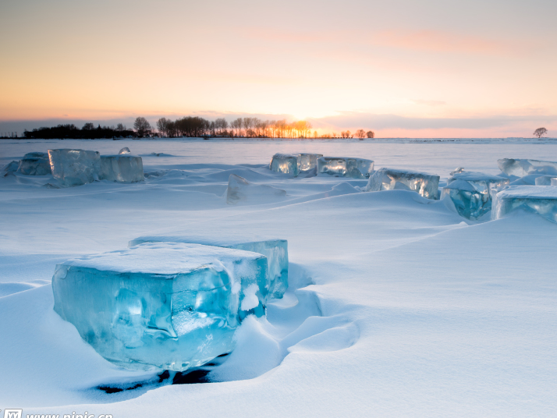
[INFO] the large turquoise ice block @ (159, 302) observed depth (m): 1.98
